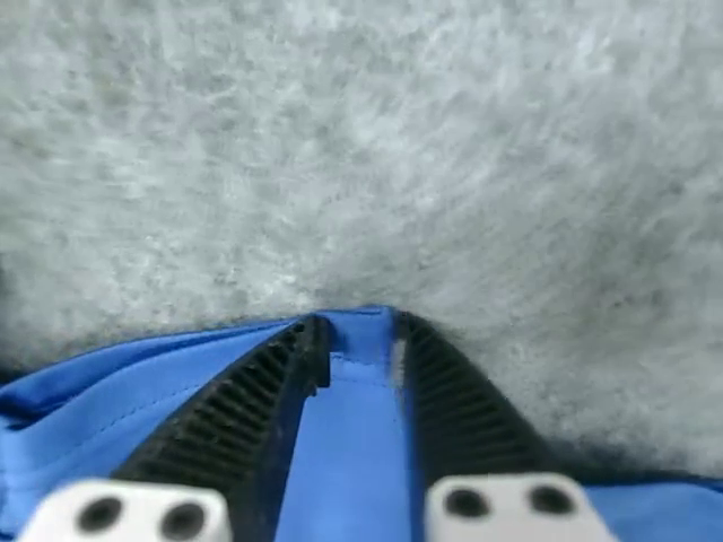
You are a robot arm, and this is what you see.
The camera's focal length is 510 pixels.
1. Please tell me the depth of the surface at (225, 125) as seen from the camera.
Looks like 9.9 centimetres.
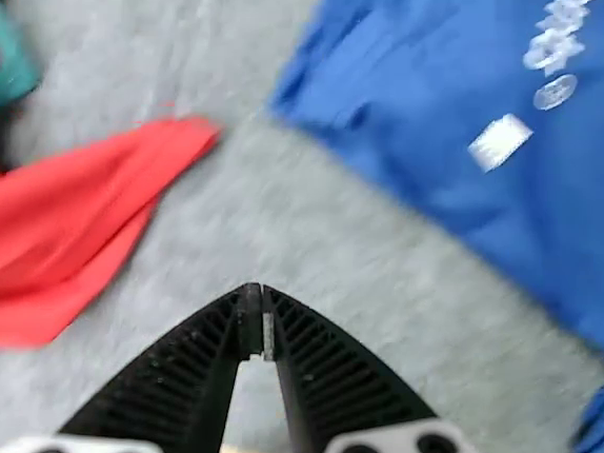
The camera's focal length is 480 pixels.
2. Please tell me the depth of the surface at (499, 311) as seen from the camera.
Looks like 24.0 centimetres.
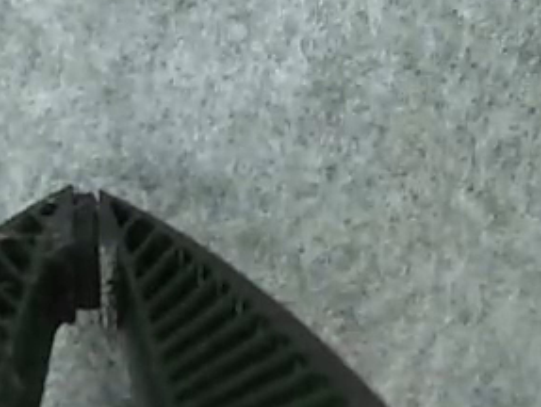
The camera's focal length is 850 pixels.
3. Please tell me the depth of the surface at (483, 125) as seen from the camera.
Looks like 15.3 centimetres.
